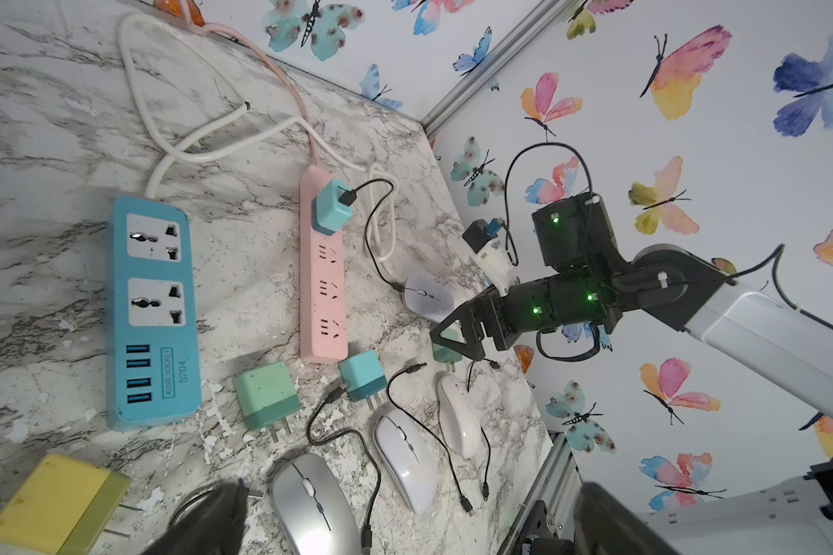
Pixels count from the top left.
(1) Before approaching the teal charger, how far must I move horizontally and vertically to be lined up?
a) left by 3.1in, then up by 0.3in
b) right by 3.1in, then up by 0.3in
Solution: a
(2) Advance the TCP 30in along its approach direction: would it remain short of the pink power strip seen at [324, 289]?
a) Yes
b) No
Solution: b
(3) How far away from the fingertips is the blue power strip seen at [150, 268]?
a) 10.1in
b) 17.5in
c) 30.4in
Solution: a
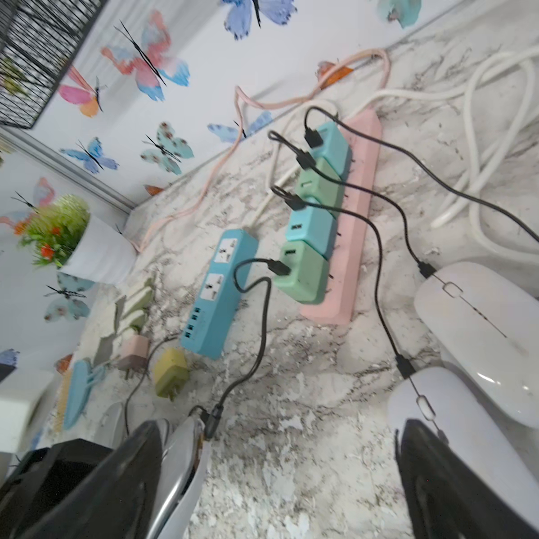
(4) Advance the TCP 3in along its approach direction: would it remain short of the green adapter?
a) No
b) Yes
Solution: b
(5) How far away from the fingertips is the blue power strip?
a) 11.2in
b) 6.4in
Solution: a
